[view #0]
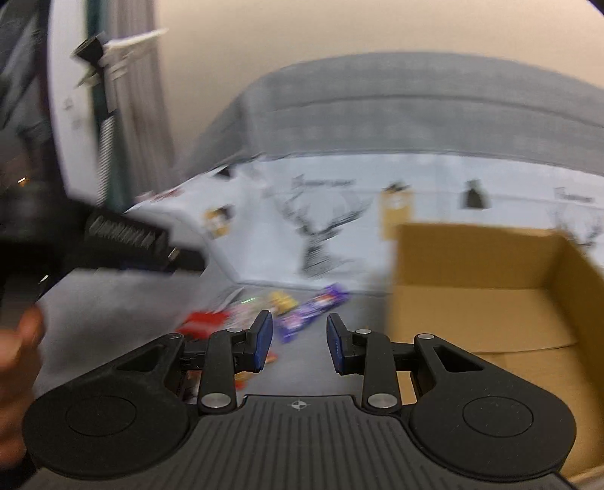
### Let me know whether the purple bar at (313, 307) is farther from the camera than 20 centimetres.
Yep

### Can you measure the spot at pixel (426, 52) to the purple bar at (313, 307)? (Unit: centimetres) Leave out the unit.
59.3

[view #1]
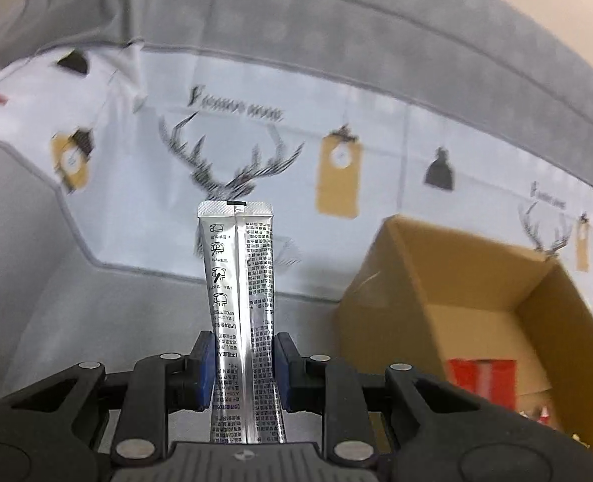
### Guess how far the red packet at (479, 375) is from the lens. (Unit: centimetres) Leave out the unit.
34.4

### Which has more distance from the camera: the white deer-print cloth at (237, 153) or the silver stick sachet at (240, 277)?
white deer-print cloth

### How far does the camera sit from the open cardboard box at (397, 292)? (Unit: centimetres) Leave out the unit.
29.9

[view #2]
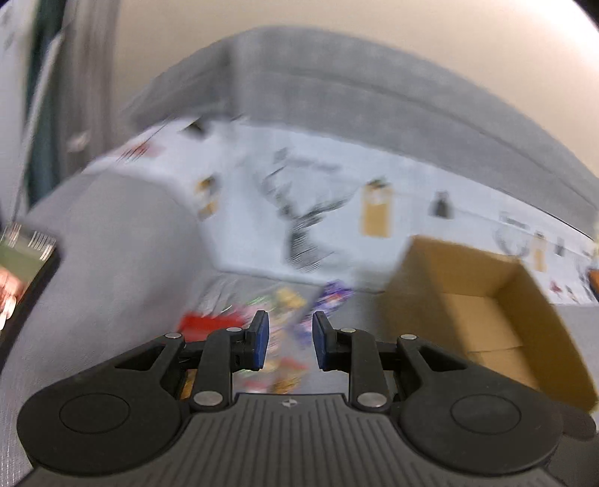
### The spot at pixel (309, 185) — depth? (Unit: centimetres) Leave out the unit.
54.6

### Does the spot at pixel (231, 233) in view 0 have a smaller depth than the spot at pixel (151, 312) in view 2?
Nope

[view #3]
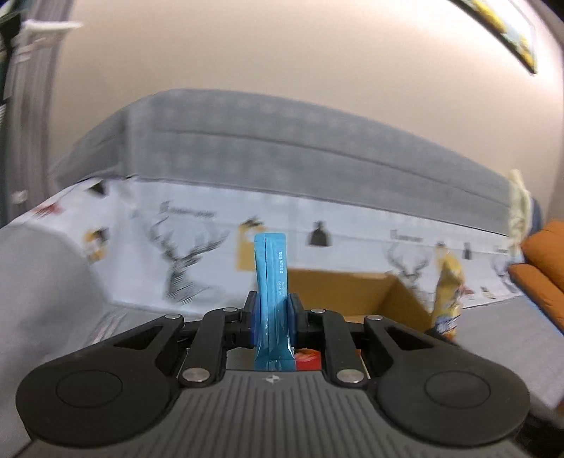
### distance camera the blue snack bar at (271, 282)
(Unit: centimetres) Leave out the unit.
15.3

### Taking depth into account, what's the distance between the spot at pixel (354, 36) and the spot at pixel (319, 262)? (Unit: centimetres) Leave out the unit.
75.9

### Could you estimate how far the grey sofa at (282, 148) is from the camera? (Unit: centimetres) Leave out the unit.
64.1

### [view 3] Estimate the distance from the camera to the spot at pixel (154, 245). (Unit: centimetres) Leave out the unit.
55.0

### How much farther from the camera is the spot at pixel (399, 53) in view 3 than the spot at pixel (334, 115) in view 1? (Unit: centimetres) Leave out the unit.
19.4

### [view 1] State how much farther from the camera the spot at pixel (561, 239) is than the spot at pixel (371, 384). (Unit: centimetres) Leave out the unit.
54.4

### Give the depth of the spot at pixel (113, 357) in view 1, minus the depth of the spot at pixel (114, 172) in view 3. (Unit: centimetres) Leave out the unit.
-26.8

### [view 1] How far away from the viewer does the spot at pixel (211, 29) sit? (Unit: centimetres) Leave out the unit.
45.4

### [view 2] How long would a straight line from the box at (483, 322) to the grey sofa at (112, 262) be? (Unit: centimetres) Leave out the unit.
55.9

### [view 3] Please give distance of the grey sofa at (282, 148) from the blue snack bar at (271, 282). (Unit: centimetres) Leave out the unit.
54.8

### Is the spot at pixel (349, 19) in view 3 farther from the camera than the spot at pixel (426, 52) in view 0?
Yep

